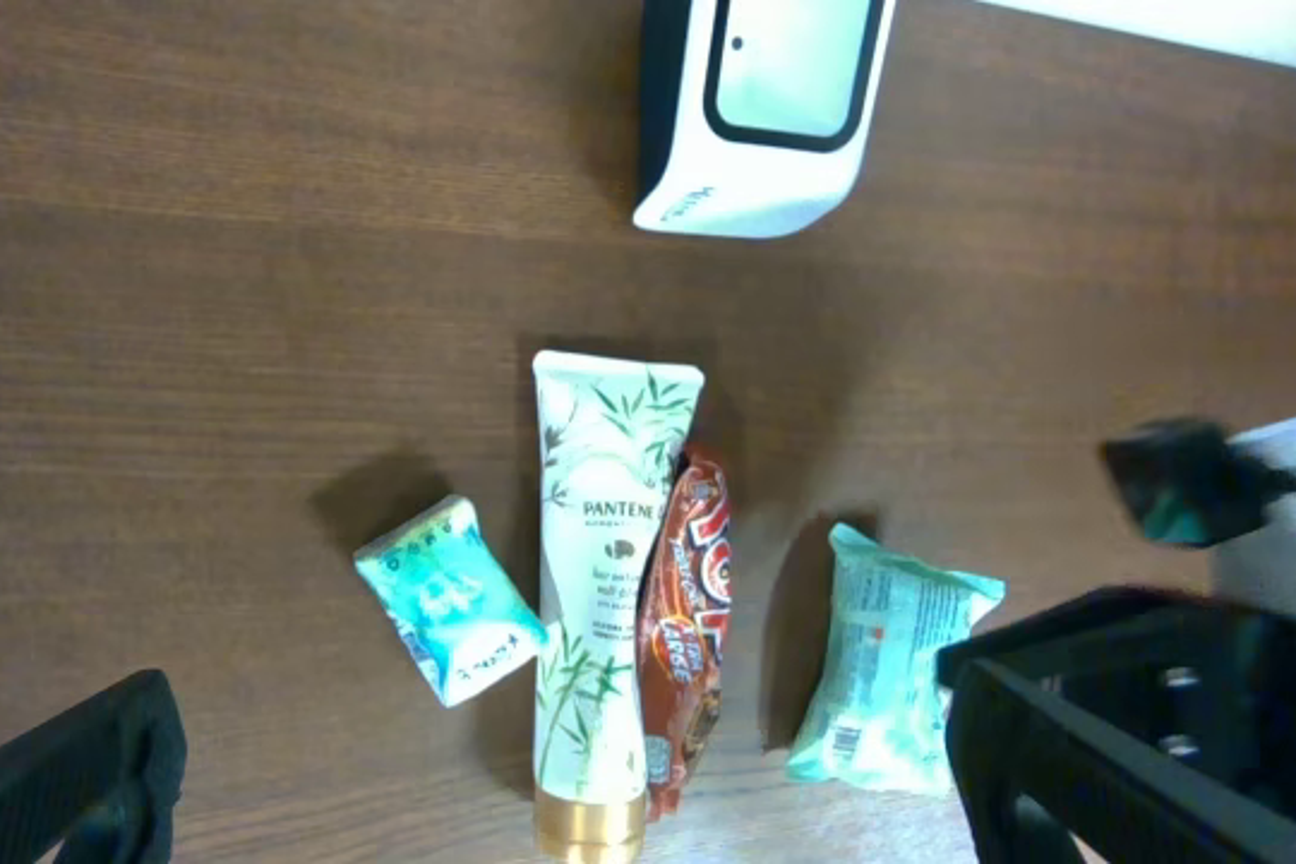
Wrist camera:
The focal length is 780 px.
the green packet at pixel [464, 620]_width: 2 inches
the green packet at pixel [464, 620] distance from the tube at pixel [613, 404]: 4 inches
the tube at pixel [613, 404] camera range: 13 inches
measured depth of the green packet at pixel [464, 620]: 12 inches
